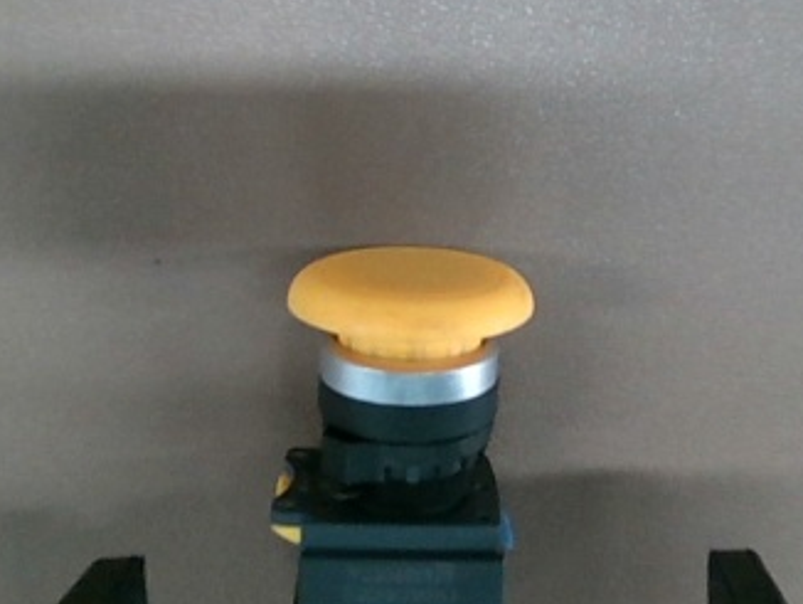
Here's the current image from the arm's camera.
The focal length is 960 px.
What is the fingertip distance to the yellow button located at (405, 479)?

Estimated at 2.0 centimeters.

